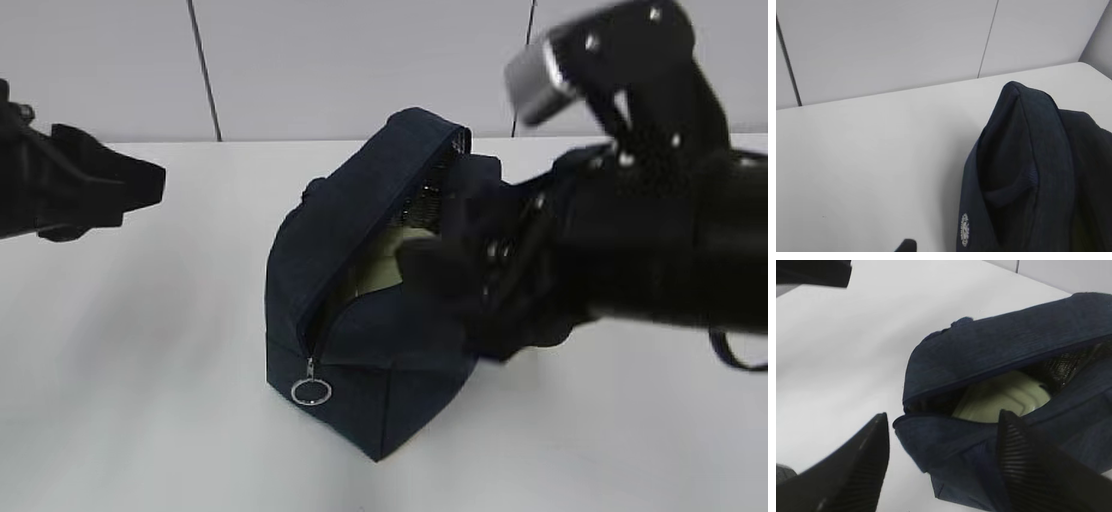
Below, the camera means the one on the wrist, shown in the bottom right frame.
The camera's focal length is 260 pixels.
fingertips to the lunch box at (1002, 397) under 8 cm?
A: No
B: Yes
A
